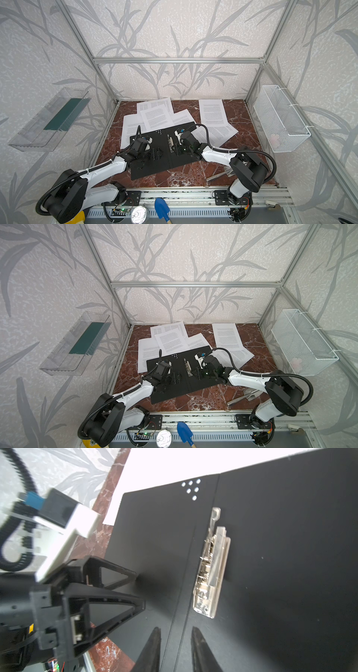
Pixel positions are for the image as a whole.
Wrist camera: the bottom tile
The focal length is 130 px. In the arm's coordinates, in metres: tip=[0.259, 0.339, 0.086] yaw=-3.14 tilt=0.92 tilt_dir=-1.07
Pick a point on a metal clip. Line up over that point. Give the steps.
Metal clip: pixel (211, 568)
Going straight down, the gripper lands at: (206, 621)
Offset right in the image ≈ 0.013 m
Offset up in the image ≈ 0.060 m
Image right, in the arm's axes = (cos(yaw), sin(yaw)) = (cos(-3.14), sin(-3.14)) = (-1.000, -0.002)
Image up, in the arm's axes = (-sin(yaw), cos(yaw)) = (0.002, -1.000)
Move = offset right * image right + offset up * image up = 0.013 * (-1.000, -0.002) + 0.060 * (0.002, -1.000) = (-0.013, -0.060) m
Goal = tip + move = (0.259, 0.339) + (-0.013, -0.060) = (0.246, 0.279) m
Distance to move = sqrt((-0.013)^2 + (-0.060)^2) = 0.061 m
Lined up to begin with (within 0.02 m)? 0.061 >= 0.02, so no
